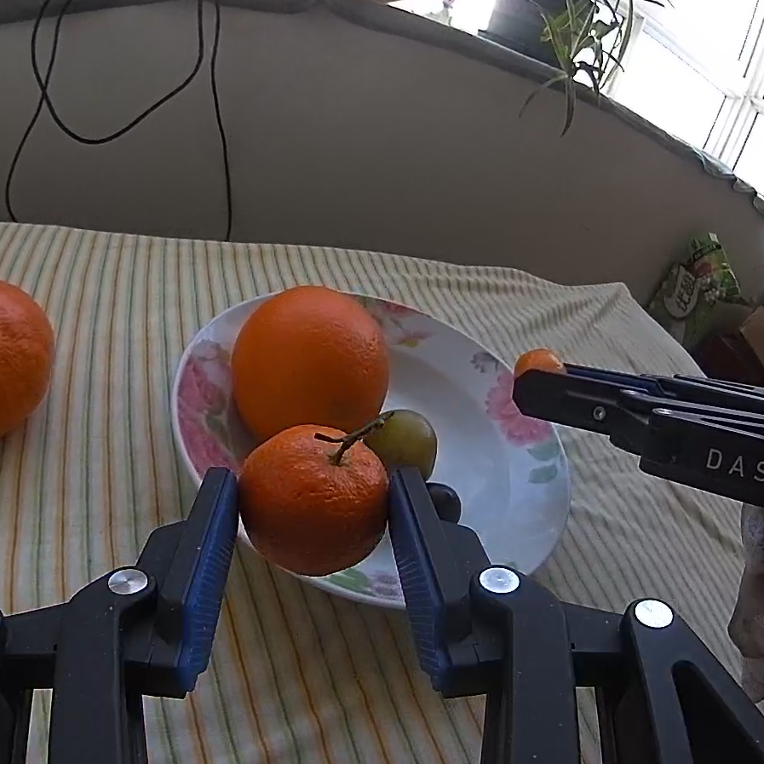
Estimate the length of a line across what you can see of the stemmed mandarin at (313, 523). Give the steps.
True size ~ 3.6 cm
Opposite edges: (313, 426), (313, 577)
Size in pixels = 577 - 426 = 151 px
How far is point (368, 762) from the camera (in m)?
0.127
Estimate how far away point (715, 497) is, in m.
0.267
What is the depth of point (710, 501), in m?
0.263
